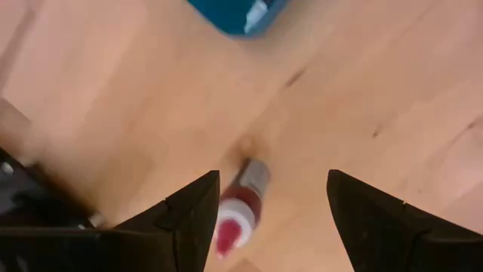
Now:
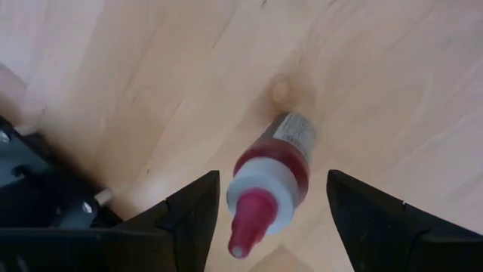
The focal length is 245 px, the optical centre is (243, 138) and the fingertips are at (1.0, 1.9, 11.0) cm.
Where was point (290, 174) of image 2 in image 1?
[249, 211]
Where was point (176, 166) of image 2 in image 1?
[163, 195]
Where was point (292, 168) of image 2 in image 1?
[250, 206]
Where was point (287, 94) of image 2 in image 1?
[250, 146]
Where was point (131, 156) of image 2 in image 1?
[125, 186]
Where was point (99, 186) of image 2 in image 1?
[92, 210]
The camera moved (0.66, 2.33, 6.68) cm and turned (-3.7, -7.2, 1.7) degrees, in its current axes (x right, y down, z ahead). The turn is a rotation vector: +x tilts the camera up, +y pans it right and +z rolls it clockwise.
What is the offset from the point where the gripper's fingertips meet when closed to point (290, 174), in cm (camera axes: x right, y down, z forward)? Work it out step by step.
Match in image 1: (249, 211)
Lens distortion: small
Without the rotation = (249, 211) rotated by (3.7, 7.2, -1.7) degrees = (282, 194)
Disparity in y = 194 - 174 = 20 px
Pixels from centre = 194 - 138 = 56 px
Depth = (focal length × move down - pixels from centre × move ahead) / disparity = (245 × 2.33 - 56 × 6.68) / 20 = (570.85 - 374.08) / 20 = 196.77 / 20 = 9.8 cm
Right of the camera = (x - centre x) × depth / focal length = (290 - 243) × 9.8 / 245 = 1.9 cm
Down from the camera = (y - centre y) × depth / focal length = (174 - 138) × 9.8 / 245 = 1.4 cm
From the fingertips = (right, down, depth) - fingertips = (1.9, 1.4, 9.8) - (1.0, 1.9, 11.0) = (0.9, -0.5, -1.2) cm
Is that point where the fingertips would close? yes
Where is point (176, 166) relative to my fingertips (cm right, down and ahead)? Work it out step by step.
Match in image 1: (163, 195)
Lens distortion: small
Without the rotation = (163, 195) rotated by (3.7, 7.2, -1.7) degrees = (198, 179)
Disparity in x = 198 - 176 = 22 px
Pixels from centre = 198 - 243 = -45 px
Depth = (focal length × move right - pixels from centre × move ahead) / disparity = (245 × 0.66 - (-45) × 6.68) / 22 = (161.7 - (-300.6)) / 22 = 462.3 / 22 = 21.0 cm
Right of the camera = (x - centre x) × depth / focal length = (176 - 243) × 21.0 / 245 = -5.7 cm
Down from the camera = (y - centre y) × depth / focal length = (166 - 138) × 21.0 / 245 = 2.4 cm
From the fingertips = (right, down, depth) - fingertips = (-5.7, 2.4, 21.0) - (1.0, 1.9, 11.0) = (-6.7, 0.5, 10.0) cm
Is that point where the fingertips would close? no
